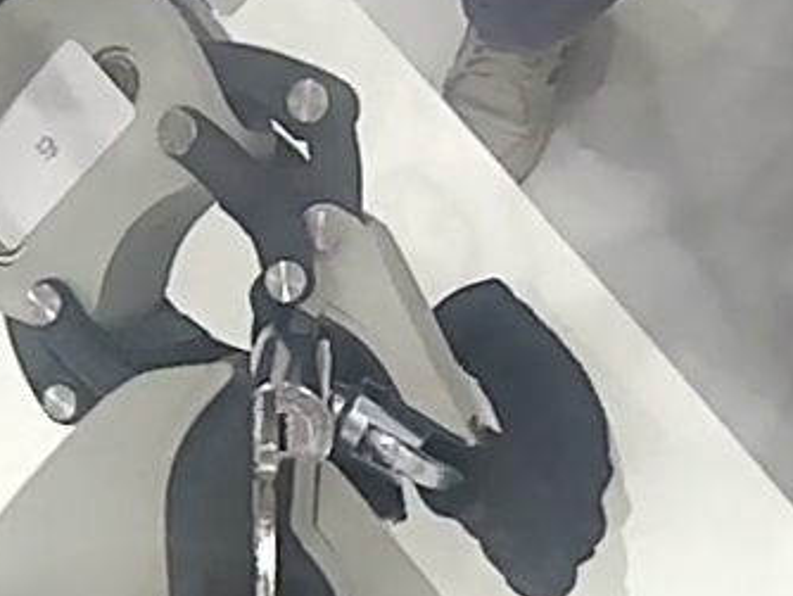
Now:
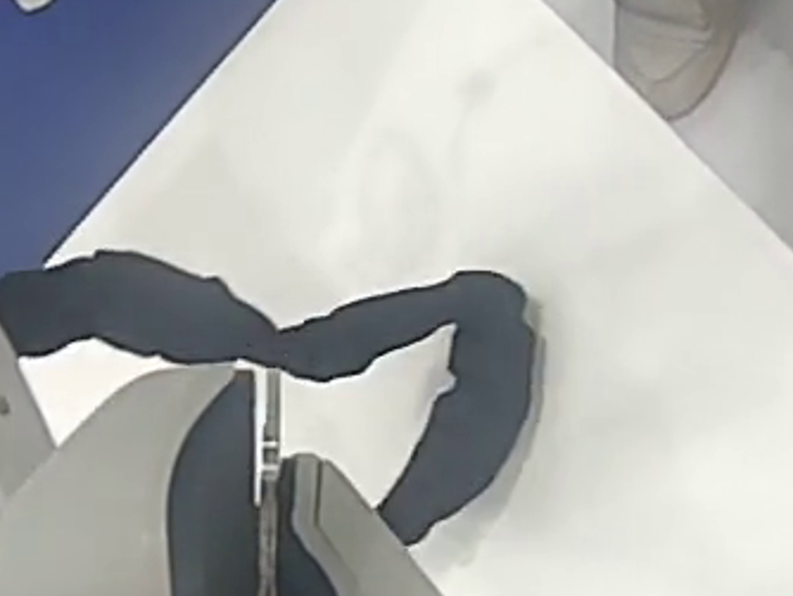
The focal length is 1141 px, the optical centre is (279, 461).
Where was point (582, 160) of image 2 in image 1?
[449, 224]
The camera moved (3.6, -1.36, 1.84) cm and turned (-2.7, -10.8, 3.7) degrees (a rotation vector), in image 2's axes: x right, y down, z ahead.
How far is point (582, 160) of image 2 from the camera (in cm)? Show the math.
Same point in image 1: (449, 224)
Lens distortion: small
Corrected for the turn = (449, 224) rotated by (2.7, 10.8, -3.7) degrees = (662, 136)
Shift in x = 662 − 582 = 80 px
Pixels from centre = 662 − 279 = 383 px
Depth = (focal length × move right − pixels from centre × move ahead) / shift = (1141 × 3.6 − 383 × 1.84) / 80 = (4107.6 − 704.72) / 80 = 3402.88 / 80 = 42.5 cm
